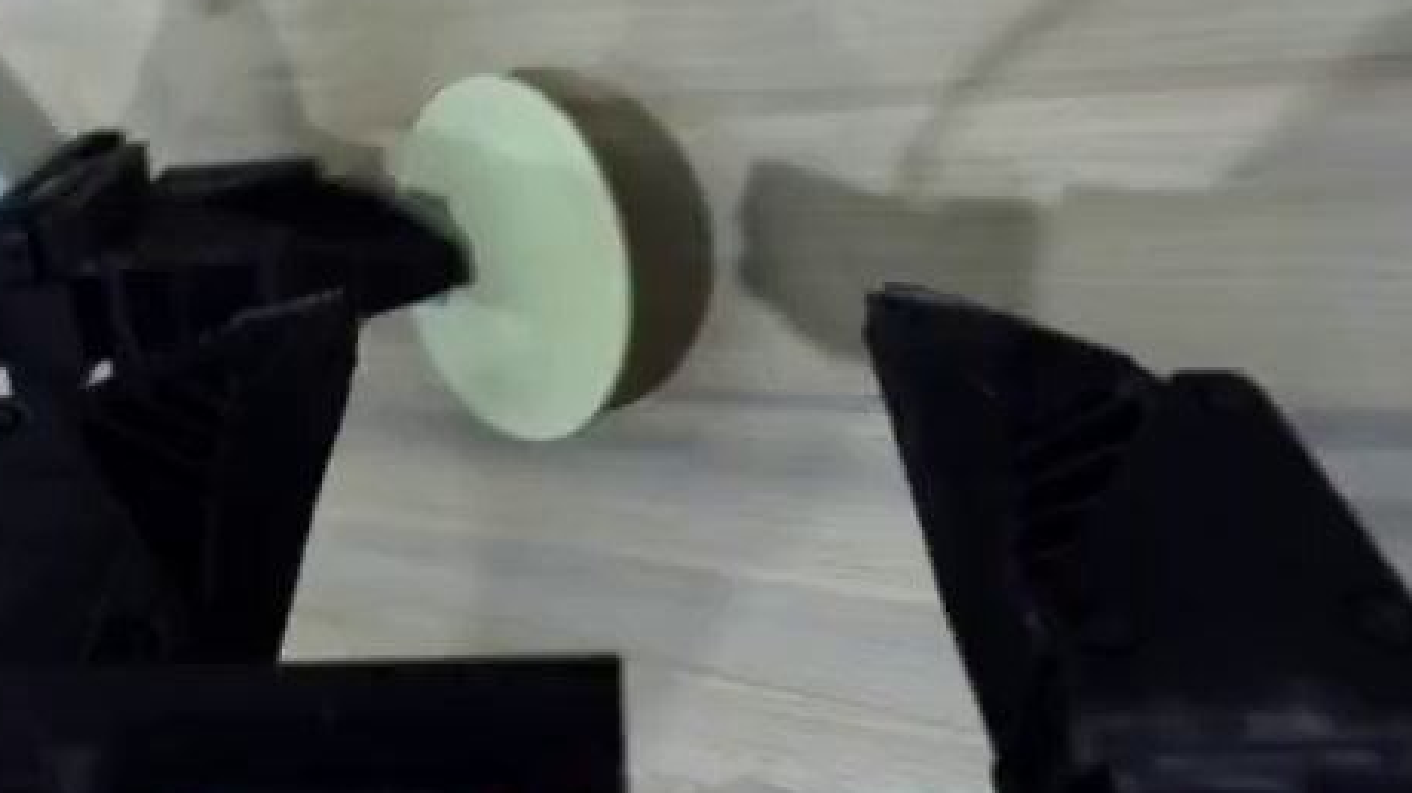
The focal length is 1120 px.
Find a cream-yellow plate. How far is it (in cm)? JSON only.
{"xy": [525, 338], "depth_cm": 34.6}
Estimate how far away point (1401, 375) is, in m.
0.261
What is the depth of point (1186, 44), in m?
0.272
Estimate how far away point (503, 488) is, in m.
0.389
